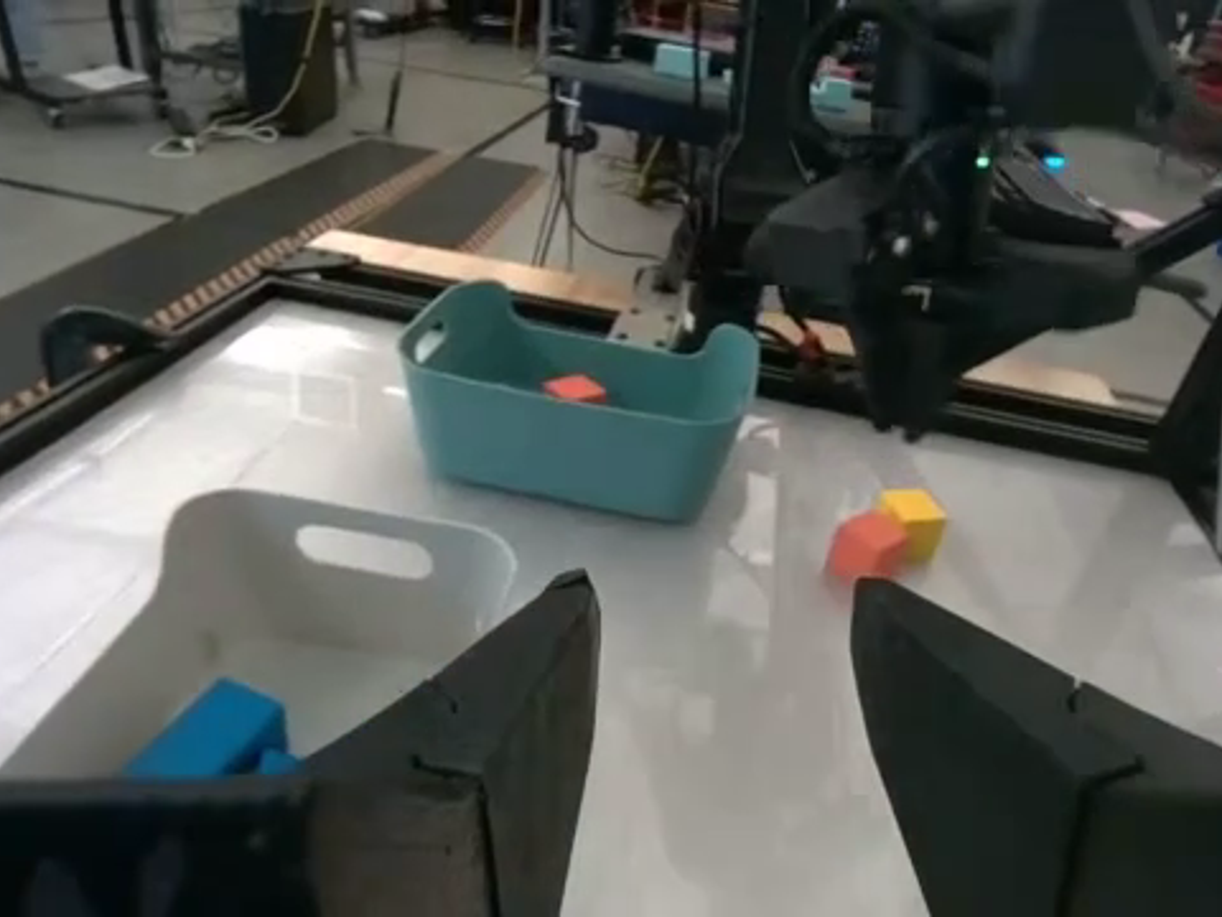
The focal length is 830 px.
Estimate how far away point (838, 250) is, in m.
0.339
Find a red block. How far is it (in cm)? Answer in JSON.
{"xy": [869, 538], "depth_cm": 47.3}
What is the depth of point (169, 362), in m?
0.588
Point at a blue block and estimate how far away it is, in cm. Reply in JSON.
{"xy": [215, 742], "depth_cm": 30.0}
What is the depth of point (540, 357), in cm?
60.1
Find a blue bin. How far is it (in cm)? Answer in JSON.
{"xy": [627, 457], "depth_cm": 46.8}
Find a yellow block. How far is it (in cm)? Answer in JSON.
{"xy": [910, 508], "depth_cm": 50.0}
